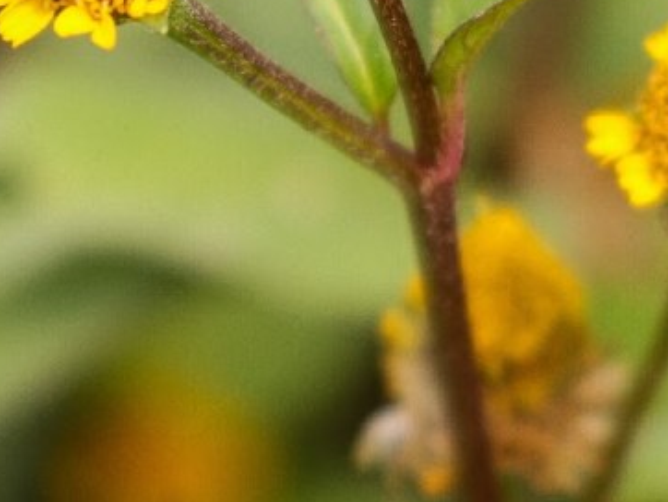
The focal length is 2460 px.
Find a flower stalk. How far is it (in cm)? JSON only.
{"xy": [425, 174], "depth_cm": 10.1}
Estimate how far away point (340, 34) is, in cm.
10.3
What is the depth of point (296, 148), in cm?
17.6
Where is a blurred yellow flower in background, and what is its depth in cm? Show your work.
Position in the image: (508, 362)
Endpoints: (445, 491), (541, 240)
Size in the image = √((541 − 445)² + (491 − 240)²) = 269 px
True size ≈ 1.3 cm
Depth = focal length × true size ÷ size in the image = 2460 × 1.3 ÷ 269 = 11.9 cm
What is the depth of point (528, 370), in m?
0.116
